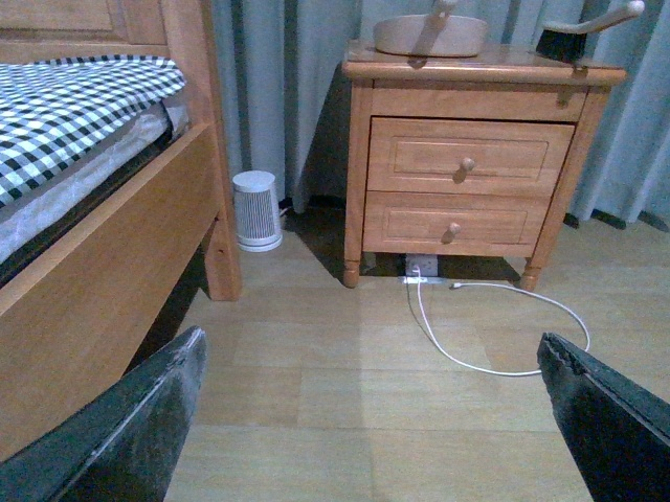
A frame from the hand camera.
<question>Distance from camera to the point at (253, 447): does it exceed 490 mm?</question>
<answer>Yep</answer>
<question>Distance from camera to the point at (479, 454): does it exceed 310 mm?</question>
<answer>Yep</answer>
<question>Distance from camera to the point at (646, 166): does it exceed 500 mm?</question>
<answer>Yep</answer>
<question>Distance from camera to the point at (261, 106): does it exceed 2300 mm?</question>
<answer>Nope</answer>
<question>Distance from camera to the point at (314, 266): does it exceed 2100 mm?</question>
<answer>Nope</answer>
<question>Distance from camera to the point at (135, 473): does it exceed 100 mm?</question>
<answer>Nope</answer>
